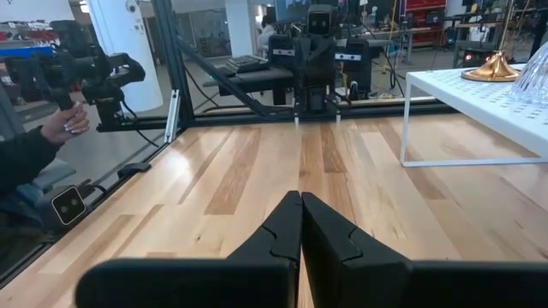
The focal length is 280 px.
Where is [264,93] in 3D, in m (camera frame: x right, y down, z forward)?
(-0.042, -0.248, 1.103)

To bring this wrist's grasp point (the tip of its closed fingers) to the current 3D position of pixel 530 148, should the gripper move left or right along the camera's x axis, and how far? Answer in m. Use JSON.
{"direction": "right", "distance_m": 0.160}

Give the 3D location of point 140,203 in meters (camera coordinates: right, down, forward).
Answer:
(-0.210, 0.074, 0.434)

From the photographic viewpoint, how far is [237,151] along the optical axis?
0.593m

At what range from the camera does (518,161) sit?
44.3cm

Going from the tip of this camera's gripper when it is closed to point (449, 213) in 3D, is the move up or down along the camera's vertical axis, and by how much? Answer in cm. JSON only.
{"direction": "down", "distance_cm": 5.3}

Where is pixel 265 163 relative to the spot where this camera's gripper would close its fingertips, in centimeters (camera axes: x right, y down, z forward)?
(-2.9, -0.4, 41.5)

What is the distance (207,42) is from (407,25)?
3.104 m

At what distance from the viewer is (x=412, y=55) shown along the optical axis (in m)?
4.375

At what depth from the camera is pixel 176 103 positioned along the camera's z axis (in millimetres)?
720

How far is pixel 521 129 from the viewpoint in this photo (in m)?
0.192

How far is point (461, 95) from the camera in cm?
28.1

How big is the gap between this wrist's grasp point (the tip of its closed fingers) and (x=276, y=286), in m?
0.075

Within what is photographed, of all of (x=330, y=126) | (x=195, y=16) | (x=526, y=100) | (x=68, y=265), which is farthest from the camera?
(x=195, y=16)

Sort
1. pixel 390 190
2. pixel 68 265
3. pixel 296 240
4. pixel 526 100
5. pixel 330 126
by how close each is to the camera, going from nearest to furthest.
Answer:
pixel 296 240 → pixel 526 100 → pixel 68 265 → pixel 390 190 → pixel 330 126

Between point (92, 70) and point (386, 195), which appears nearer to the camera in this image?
point (386, 195)

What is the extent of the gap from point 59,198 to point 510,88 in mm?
559

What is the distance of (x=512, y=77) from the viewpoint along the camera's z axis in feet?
1.029

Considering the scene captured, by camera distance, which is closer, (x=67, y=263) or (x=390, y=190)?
(x=67, y=263)

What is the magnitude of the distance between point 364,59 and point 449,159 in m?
0.236

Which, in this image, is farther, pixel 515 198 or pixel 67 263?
pixel 515 198

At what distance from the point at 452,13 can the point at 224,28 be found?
11.424 feet

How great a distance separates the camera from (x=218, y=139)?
67.0cm

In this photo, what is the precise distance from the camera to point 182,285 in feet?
0.112

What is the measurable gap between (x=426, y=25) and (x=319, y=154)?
4869mm

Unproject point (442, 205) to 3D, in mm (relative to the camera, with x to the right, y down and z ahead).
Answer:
(219, 65, 361)

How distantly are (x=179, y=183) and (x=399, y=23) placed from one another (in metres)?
4.906
